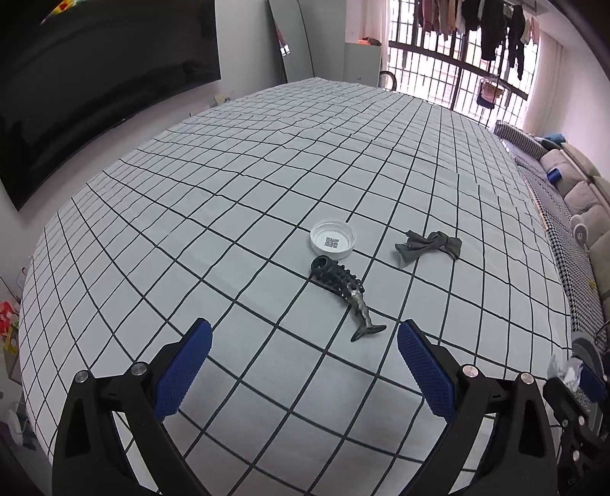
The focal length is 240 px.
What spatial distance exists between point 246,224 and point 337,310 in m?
0.123

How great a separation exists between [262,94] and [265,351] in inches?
29.44

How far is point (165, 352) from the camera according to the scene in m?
0.075

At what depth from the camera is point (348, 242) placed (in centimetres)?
21.1

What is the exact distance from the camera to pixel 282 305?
6.82 inches

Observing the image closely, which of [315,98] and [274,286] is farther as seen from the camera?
[315,98]

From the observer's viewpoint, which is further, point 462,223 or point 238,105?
point 238,105

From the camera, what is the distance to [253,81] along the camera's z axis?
145.9 centimetres

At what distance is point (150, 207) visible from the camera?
0.252 m

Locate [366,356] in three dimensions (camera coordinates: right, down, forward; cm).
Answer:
(4.2, 7.0, 14.8)

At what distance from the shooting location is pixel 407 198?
259mm

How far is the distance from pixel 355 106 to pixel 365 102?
8.3cm

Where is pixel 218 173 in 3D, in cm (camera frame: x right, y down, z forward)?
(-12.0, -11.2, 29.2)

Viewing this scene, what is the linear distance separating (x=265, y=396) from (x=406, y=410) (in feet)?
0.312

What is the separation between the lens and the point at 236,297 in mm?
177

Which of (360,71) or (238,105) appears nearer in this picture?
(238,105)

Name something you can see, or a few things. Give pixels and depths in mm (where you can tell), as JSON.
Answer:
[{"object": "dark fish-shaped toy", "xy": [343, 292], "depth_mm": 171}, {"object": "grey knotted cloth", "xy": [428, 246], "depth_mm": 201}, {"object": "large dark TV", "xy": [95, 88]}, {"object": "white lid", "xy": [333, 239], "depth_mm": 214}, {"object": "checked tablecloth", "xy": [228, 198], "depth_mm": 255}]

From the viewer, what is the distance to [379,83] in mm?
2404
